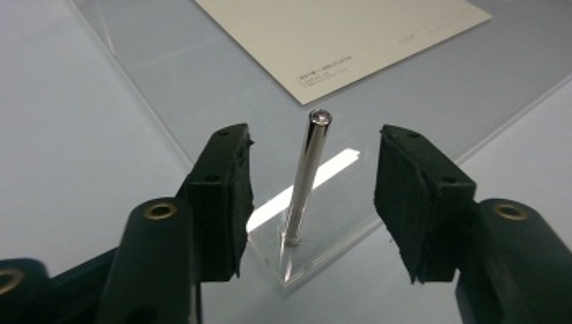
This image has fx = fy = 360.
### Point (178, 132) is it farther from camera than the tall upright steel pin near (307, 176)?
Yep

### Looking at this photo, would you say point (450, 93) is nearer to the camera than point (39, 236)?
Nope

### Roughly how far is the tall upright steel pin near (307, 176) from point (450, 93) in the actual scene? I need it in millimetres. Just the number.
147

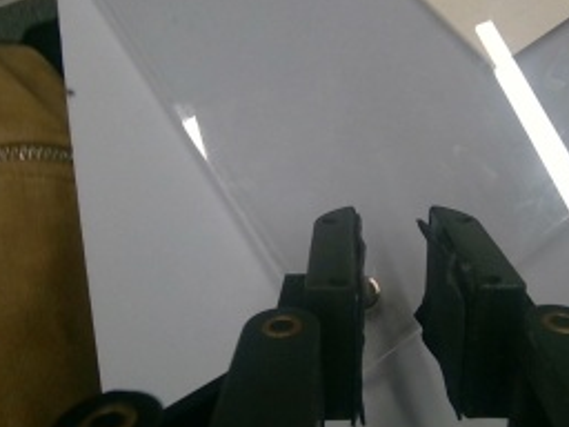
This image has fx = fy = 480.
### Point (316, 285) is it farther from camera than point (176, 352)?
Nope

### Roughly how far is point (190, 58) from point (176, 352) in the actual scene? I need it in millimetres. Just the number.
110

